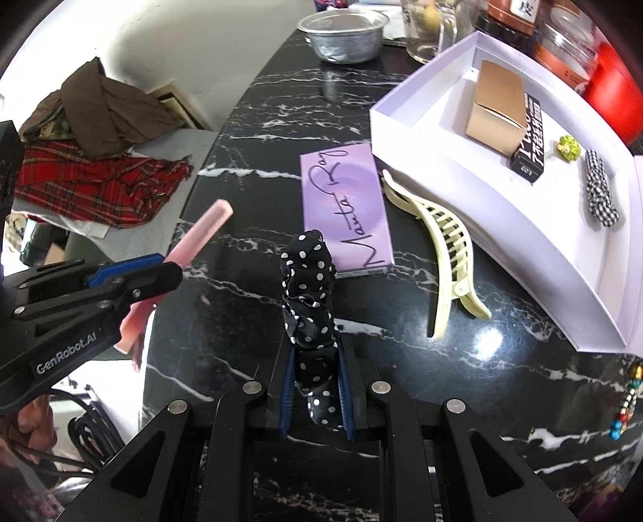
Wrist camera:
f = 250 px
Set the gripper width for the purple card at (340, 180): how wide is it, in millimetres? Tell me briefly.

The purple card at (340, 180) is roughly 50mm across.

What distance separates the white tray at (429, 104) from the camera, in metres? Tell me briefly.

Looking through the camera, the white tray at (429, 104) is about 0.156m away.

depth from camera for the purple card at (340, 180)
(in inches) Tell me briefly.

Looking through the camera, the purple card at (340, 180) is about 6.0in away.

